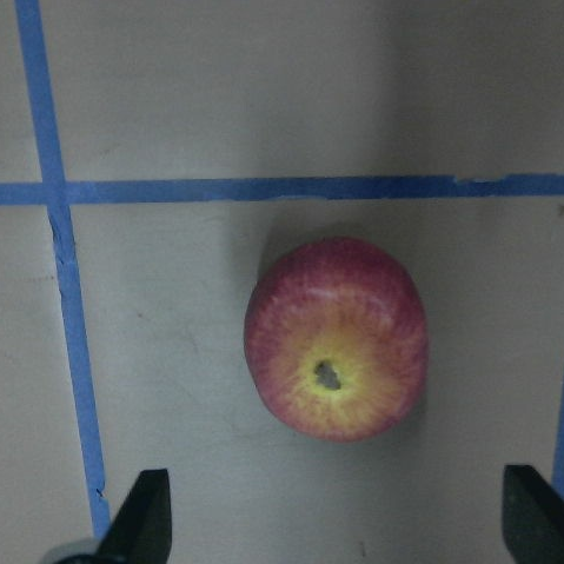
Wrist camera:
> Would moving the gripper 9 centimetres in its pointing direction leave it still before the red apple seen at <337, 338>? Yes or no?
no
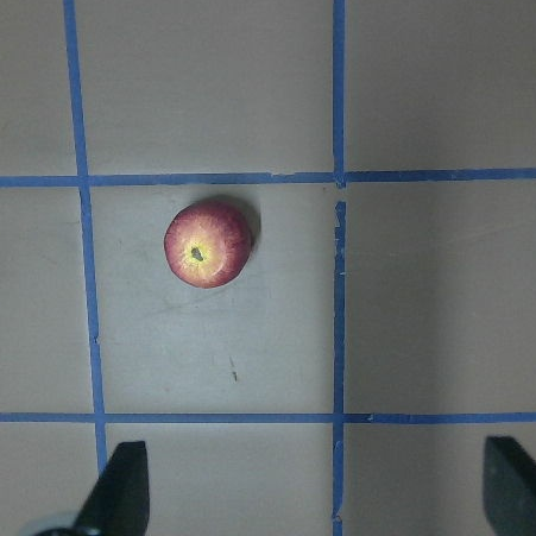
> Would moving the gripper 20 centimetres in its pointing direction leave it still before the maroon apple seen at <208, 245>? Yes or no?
yes
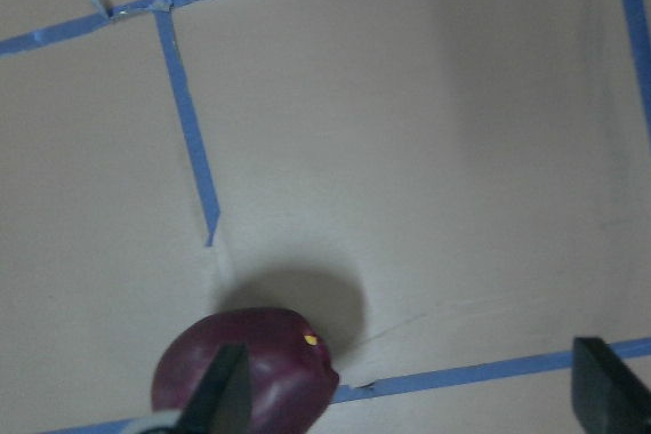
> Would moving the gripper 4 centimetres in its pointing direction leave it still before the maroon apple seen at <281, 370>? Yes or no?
yes
